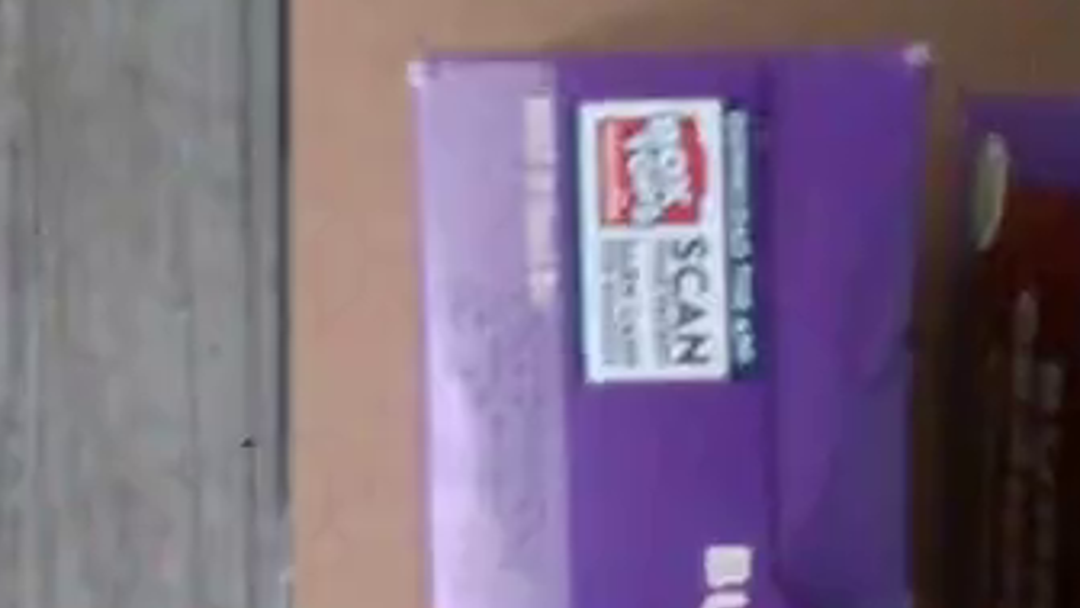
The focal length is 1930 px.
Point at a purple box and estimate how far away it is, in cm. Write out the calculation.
Position in the image: (670, 239)
Endpoints: (432, 511), (904, 511)
Apparent size = 904 − 432 = 472 px
Real size ≈ 4.2 cm
Depth = focal length × real size / apparent size = 1930 × 4.2 / 472 = 17.2 cm
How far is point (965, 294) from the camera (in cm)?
35.8
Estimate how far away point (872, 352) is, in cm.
17.1
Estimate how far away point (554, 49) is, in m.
0.37
